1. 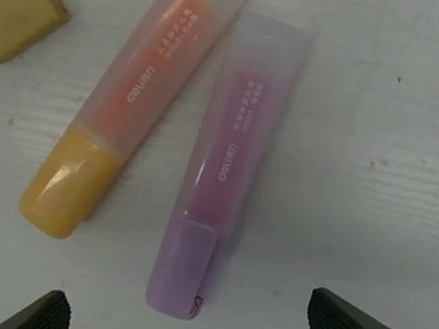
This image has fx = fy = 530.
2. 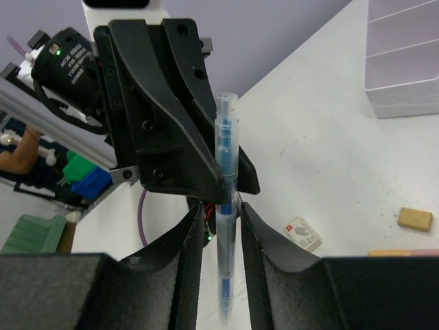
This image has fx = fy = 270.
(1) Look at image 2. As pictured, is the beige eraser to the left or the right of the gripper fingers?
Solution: right
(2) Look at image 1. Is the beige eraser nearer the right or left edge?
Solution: left
